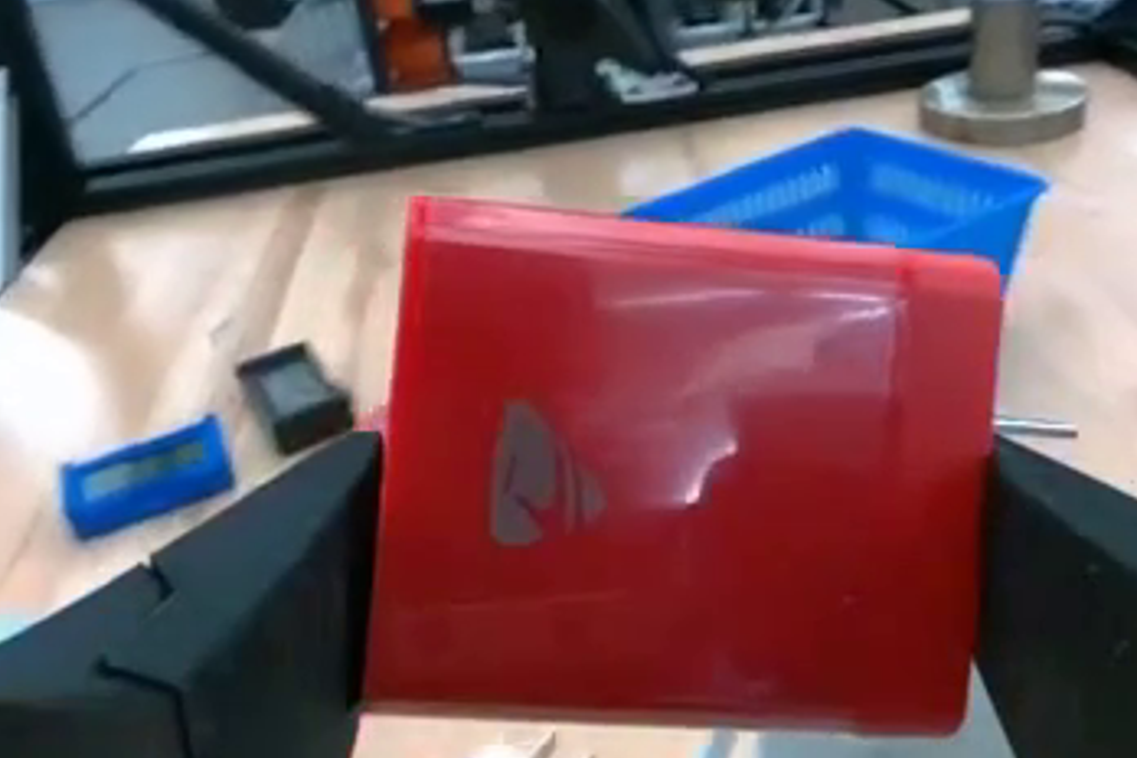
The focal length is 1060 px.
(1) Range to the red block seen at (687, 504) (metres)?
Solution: The depth is 0.087 m.
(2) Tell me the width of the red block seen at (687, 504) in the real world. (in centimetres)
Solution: My estimate is 5.2 cm.
